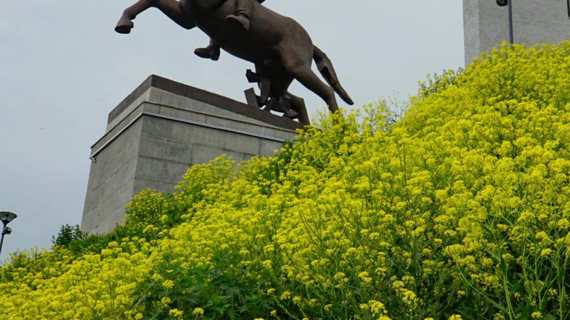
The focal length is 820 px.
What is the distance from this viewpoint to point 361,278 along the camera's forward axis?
564cm

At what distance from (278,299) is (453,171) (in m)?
1.67

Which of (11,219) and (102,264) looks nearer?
(102,264)

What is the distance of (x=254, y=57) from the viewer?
16059 millimetres

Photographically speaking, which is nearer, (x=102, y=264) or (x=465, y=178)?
(x=465, y=178)

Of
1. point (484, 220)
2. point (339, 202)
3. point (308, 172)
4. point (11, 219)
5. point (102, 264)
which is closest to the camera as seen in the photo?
point (484, 220)

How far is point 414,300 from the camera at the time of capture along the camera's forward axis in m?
5.31

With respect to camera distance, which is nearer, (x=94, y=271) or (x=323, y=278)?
(x=323, y=278)

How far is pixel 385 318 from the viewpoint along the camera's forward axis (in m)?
5.09

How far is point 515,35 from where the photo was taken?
3029 cm

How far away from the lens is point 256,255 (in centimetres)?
725

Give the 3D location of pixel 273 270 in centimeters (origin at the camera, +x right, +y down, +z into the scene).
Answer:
(-9, 90, 685)

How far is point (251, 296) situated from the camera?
6.66 meters

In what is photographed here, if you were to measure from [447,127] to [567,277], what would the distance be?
2.86 metres

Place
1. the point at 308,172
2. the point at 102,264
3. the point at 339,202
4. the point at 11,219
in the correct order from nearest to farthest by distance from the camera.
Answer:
the point at 339,202
the point at 102,264
the point at 308,172
the point at 11,219

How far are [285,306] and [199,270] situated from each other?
1.01 metres

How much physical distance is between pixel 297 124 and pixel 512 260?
11521mm

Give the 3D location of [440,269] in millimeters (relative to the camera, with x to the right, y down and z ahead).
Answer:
(1091, 768, 5719)

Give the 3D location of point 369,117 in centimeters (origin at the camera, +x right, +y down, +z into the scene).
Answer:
(130, -64, 1247)

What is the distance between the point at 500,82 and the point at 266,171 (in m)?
3.83

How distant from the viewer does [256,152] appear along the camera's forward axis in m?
16.5

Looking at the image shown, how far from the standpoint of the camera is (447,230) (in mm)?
5559

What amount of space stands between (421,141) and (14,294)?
16.5 feet
